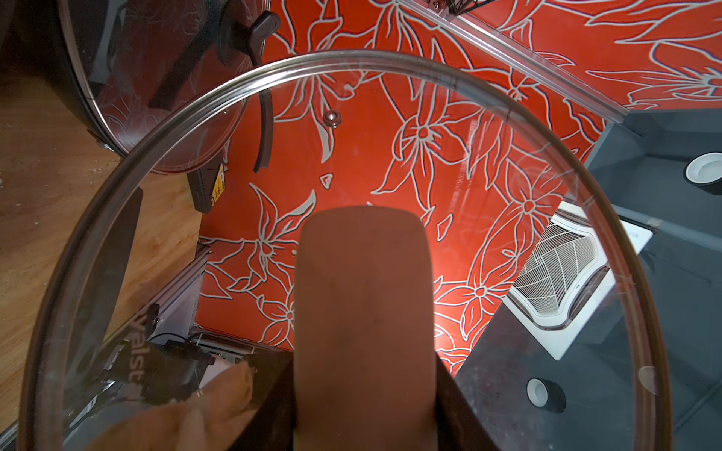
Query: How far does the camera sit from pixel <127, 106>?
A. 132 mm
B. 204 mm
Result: B. 204 mm
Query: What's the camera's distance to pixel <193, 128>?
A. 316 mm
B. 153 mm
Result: B. 153 mm
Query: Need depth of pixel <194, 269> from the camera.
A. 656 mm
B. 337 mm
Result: A. 656 mm
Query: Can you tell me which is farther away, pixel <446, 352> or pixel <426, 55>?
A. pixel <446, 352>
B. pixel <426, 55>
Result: A. pixel <446, 352>
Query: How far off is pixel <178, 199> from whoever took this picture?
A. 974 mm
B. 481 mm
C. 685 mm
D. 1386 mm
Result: B. 481 mm
